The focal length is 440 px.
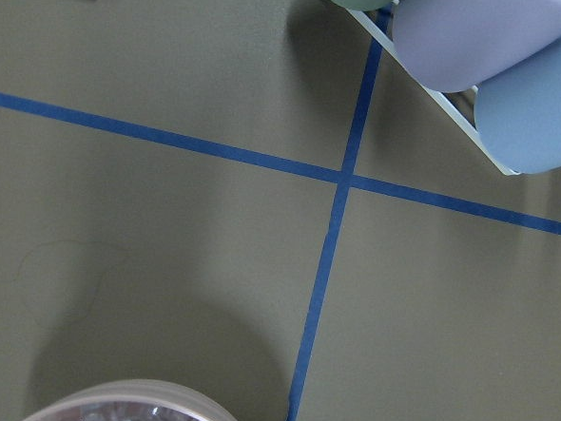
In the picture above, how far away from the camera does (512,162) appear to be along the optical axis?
0.286 metres

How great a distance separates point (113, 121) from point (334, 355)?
0.827ft

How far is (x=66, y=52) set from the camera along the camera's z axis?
0.332 metres

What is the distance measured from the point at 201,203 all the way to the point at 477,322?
0.245 metres

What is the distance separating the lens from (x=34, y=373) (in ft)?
1.116

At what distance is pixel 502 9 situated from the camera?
0.692 feet

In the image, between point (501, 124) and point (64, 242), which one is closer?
point (501, 124)

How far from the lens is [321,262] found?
35.0 cm

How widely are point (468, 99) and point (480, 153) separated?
0.146 feet

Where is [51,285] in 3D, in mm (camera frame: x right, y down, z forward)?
(-175, 58, 338)

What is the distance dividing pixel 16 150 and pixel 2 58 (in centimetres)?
6.9

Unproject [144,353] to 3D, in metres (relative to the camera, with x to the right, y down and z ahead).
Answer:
(-0.106, 0.111, 0.344)

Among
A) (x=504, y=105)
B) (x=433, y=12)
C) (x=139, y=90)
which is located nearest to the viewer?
(x=433, y=12)

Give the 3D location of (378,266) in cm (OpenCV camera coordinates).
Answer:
(7.9, 4.5, 35.3)

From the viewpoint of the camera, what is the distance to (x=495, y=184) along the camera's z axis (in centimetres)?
35.5

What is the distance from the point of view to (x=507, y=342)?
1.186 feet

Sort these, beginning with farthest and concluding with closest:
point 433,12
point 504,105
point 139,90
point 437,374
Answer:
point 437,374 > point 139,90 > point 504,105 > point 433,12

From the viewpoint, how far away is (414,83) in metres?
0.348

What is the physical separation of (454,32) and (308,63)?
0.128 m

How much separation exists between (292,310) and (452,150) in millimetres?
181

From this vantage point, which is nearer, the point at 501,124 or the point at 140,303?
the point at 501,124

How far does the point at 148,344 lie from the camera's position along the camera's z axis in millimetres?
344
